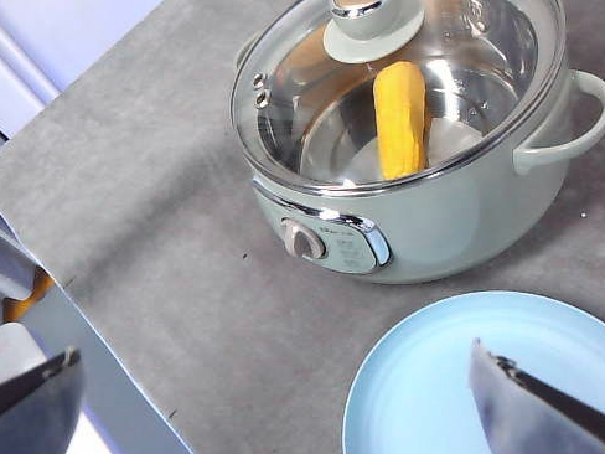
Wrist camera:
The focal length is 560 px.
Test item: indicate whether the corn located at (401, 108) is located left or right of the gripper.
Right.
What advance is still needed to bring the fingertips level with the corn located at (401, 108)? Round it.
Around 34 cm.
